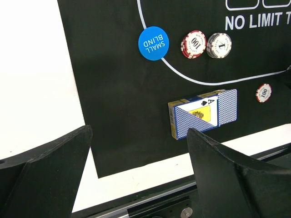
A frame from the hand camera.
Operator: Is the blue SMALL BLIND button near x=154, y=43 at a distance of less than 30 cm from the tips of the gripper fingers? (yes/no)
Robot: yes
